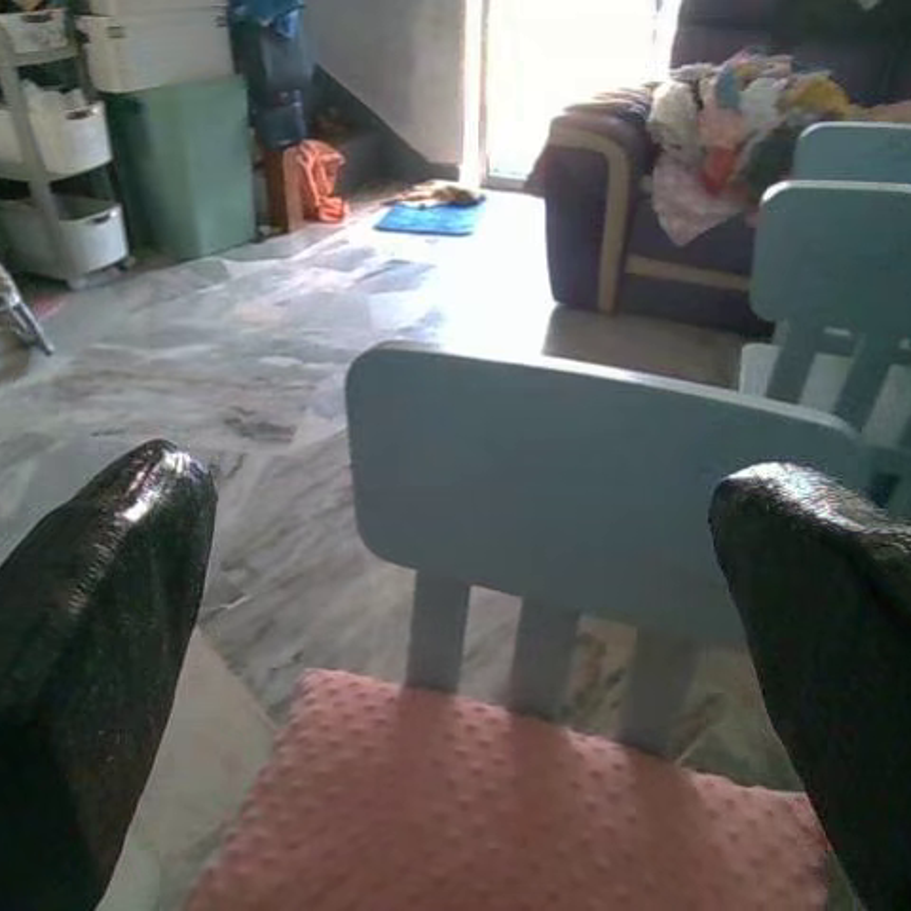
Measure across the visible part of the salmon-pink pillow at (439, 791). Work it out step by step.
Real span ≈ 39.5 cm
Edges: (253, 791), (767, 791)
Apparent span = 767 - 253 = 514 px
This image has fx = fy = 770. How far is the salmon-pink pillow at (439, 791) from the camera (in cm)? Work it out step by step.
Depth = focal length * real span / apparent span = 770 * 39.5 / 514 = 59.2 cm
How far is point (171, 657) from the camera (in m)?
0.089
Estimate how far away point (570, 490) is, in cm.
57.0
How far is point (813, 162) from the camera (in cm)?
125.3
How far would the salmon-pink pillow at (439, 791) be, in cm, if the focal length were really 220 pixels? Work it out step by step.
Depth = focal length * real span / apparent span = 220 * 39.5 / 514 = 16.9 cm
